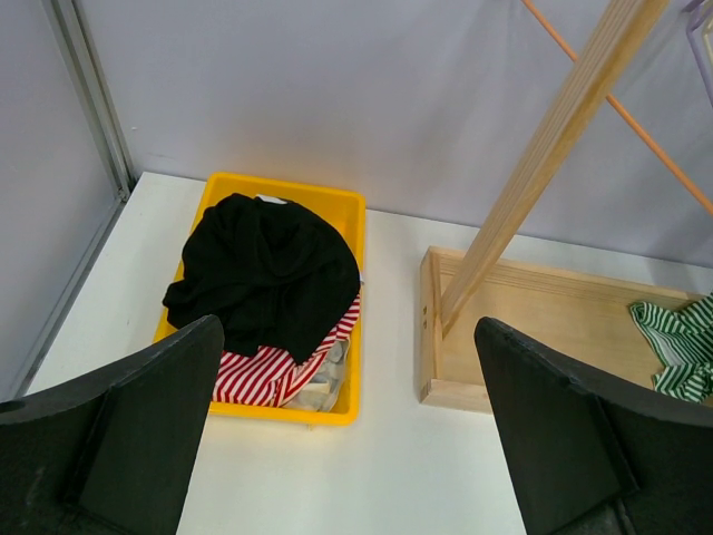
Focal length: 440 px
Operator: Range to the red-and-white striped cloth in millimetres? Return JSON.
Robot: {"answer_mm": 470}
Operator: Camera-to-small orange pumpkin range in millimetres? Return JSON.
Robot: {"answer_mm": null}
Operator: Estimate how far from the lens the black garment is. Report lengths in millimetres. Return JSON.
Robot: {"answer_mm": 448}
